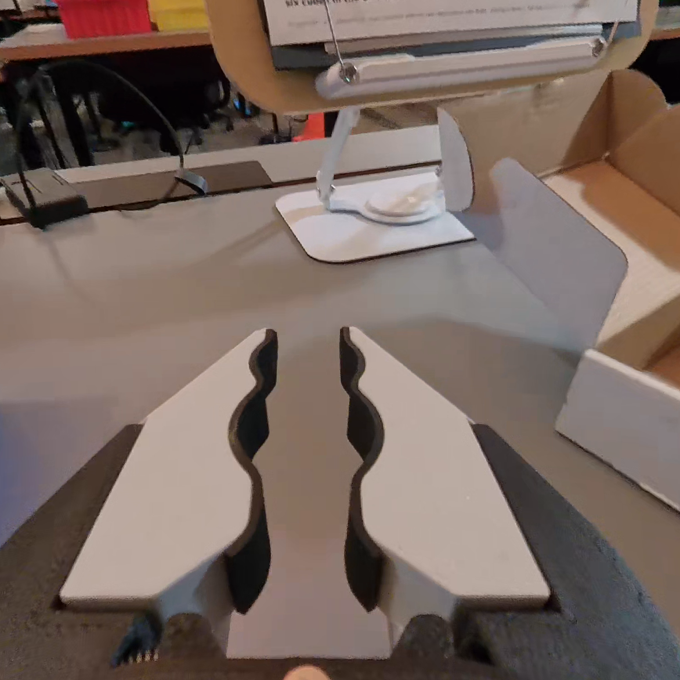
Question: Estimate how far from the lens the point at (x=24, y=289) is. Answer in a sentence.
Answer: The scene depth at the point at (x=24, y=289) is 37.6 cm.

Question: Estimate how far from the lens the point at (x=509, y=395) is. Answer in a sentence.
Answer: The scene depth at the point at (x=509, y=395) is 27.6 cm.

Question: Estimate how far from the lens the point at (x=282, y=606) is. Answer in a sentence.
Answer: The scene depth at the point at (x=282, y=606) is 17.6 cm.

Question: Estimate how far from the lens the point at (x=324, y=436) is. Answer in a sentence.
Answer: The scene depth at the point at (x=324, y=436) is 24.9 cm.

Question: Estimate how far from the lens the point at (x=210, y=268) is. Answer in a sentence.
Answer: The scene depth at the point at (x=210, y=268) is 40.4 cm.

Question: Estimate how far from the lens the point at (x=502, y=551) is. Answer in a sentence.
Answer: The scene depth at the point at (x=502, y=551) is 6.9 cm.

